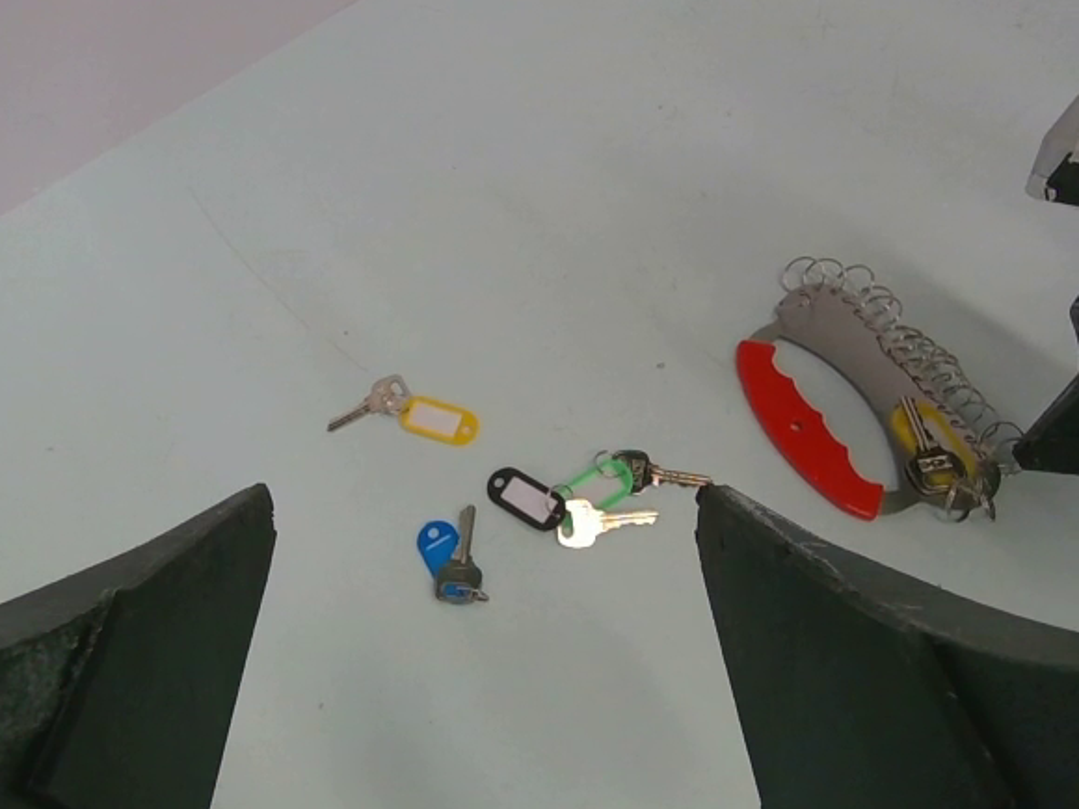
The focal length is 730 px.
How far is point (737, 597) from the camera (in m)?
0.127
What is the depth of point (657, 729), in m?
0.329
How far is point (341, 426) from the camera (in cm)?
43.1
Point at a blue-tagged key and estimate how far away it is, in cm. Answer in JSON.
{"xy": [436, 540], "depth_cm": 38.7}
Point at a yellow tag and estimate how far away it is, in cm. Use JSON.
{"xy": [432, 419], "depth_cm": 42.2}
